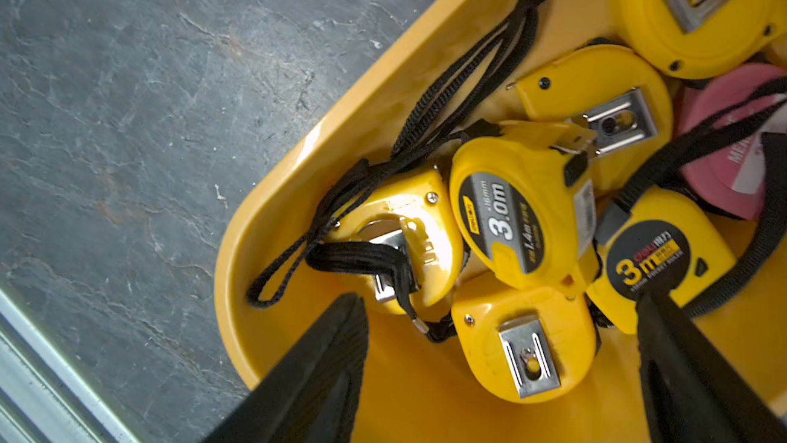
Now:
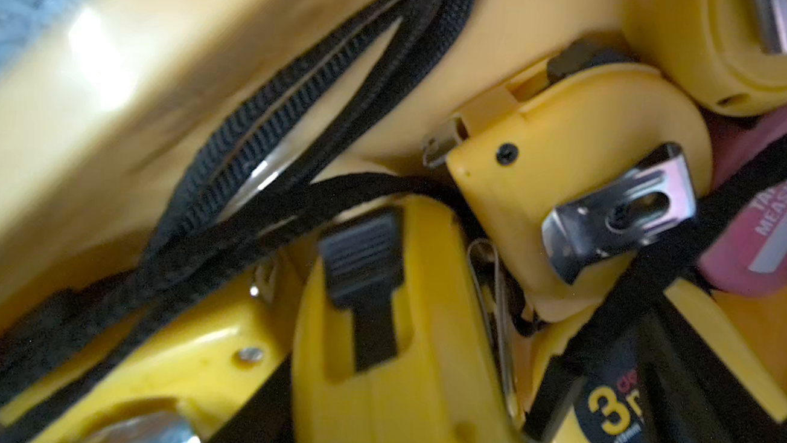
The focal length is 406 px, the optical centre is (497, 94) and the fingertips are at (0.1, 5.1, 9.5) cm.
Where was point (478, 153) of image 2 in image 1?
[530, 82]
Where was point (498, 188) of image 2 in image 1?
[541, 102]
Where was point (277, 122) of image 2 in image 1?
[448, 91]
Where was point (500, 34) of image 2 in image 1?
[552, 46]
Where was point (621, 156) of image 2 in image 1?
[608, 90]
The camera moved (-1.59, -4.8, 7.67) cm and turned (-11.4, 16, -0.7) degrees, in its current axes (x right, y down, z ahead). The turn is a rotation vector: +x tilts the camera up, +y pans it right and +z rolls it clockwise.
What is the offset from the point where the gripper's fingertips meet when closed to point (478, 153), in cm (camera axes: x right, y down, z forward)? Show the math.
In image 1: (530, 82)
Lens distortion: small
Without the rotation = (530, 82) rotated by (11.4, -16, 0.7) degrees = (415, -2)
Shift in y = -2 - 153 = -155 px
Pixels from centre = -2 - 94 = -96 px
Depth = (focal length · move down - pixels from centre · move ahead) / shift = (406 · (-4.8) - (-96) · 7.67) / (-155) = (-1948.8 - (-736.32)) / (-155) = -1212.48 / (-155) = 7.8 cm
Right of the camera = (x - centre x) · depth / focal length = (478 - 497) · 7.8 / 406 = -0.4 cm
Down from the camera = (y - centre y) · depth / focal length = (153 - 94) · 7.8 / 406 = 1.1 cm
From the fingertips = (right, down, depth) - fingertips = (-0.4, 1.1, 7.8) - (0.1, 5.1, 9.5) = (-0.5, -4.0, -1.7) cm
Would closing now pinch that exact spot? no
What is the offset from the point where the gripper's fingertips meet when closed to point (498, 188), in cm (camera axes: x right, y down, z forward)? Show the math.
In image 1: (541, 102)
Lens distortion: small
Without the rotation = (541, 102) rotated by (11.4, -16, 0.7) degrees = (427, 19)
Shift in y = 19 - 188 = -169 px
Pixels from centre = 19 - 94 = -75 px
Depth = (focal length · move down - pixels from centre · move ahead) / shift = (406 · (-4.8) - (-75) · 7.67) / (-169) = (-1948.8 - (-575.25)) / (-169) = -1373.55 / (-169) = 8.1 cm
Right of the camera = (x - centre x) · depth / focal length = (498 - 497) · 8.1 / 406 = 0.0 cm
Down from the camera = (y - centre y) · depth / focal length = (188 - 94) · 8.1 / 406 = 1.9 cm
From the fingertips = (right, down, depth) - fingertips = (0.0, 1.9, 8.1) - (0.1, 5.1, 9.5) = (-0.1, -3.2, -1.4) cm
Would closing now pinch that exact spot? no
